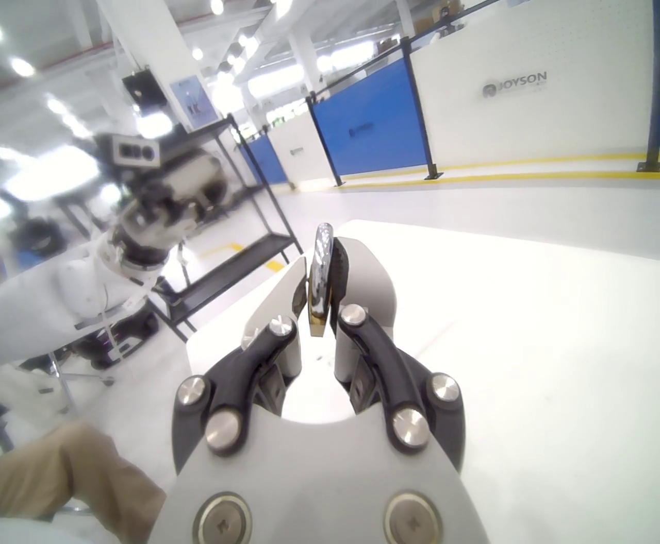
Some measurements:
In this image, the depth of the surface at x=441, y=278 is roughly 0.44 meters.
When the surface at x=268, y=60 and the surface at x=423, y=150 are compared by camera distance, the farther is the surface at x=268, y=60.
In camera coordinates, the surface at x=332, y=157 has a depth of 3.23 meters.
Depth comparison of the surface at x=583, y=171 and the surface at x=457, y=71: the farther is the surface at x=457, y=71.
The camera sees the surface at x=238, y=48 at a depth of 4.67 meters.
The real-world distance between the surface at x=423, y=150 and the surface at x=332, y=157 is approximately 1.29 meters.
Straight-line distance, the surface at x=457, y=71 to the surface at x=238, y=48: 4.87 meters.
The surface at x=441, y=278 and the surface at x=583, y=171 are 1.80 meters apart.
